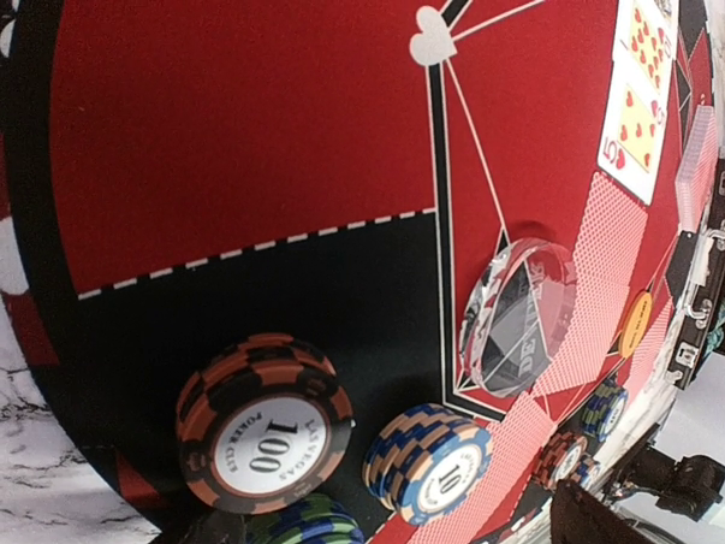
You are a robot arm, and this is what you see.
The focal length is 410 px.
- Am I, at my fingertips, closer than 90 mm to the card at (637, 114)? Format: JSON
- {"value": false}
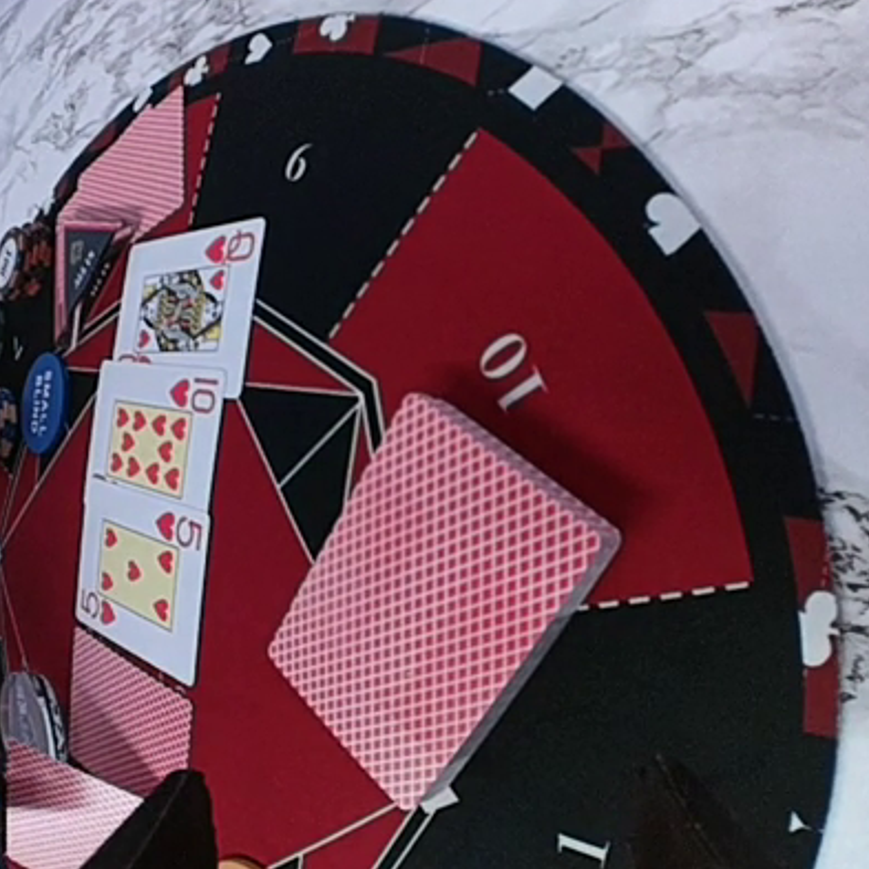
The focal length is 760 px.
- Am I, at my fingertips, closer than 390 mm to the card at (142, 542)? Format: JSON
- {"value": true}
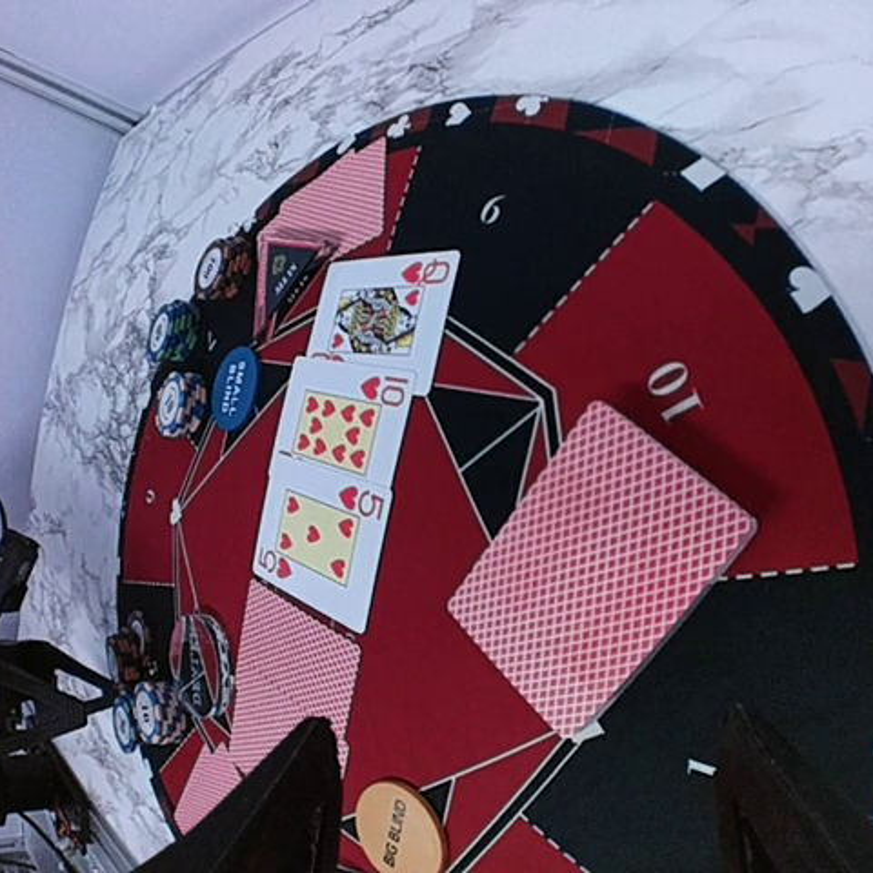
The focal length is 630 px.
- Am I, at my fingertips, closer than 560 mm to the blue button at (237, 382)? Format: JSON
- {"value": true}
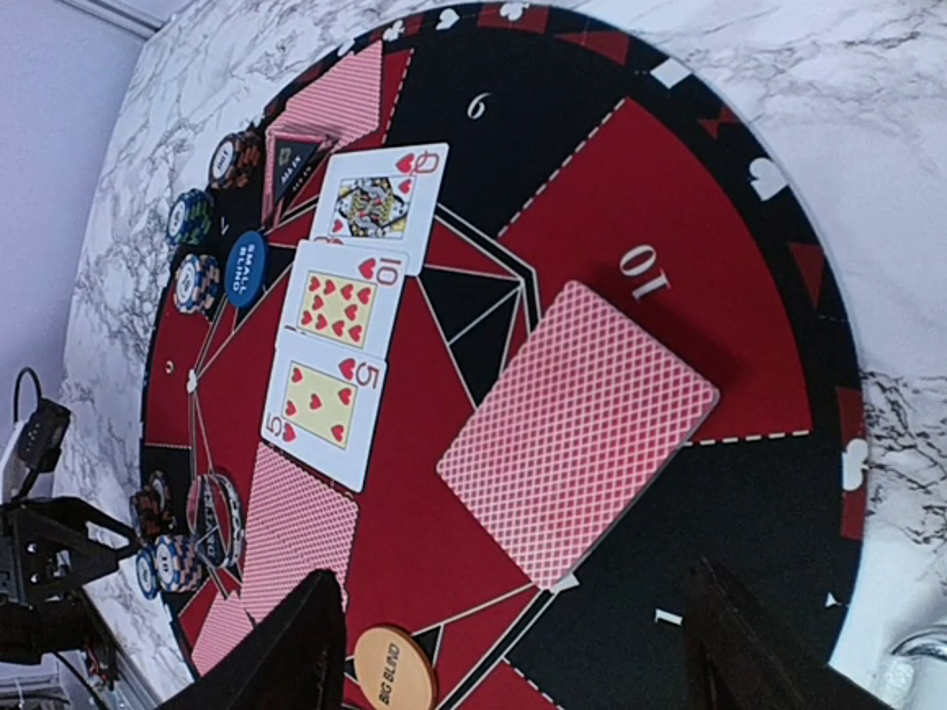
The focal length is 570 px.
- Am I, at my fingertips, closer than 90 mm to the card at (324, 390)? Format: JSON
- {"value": false}
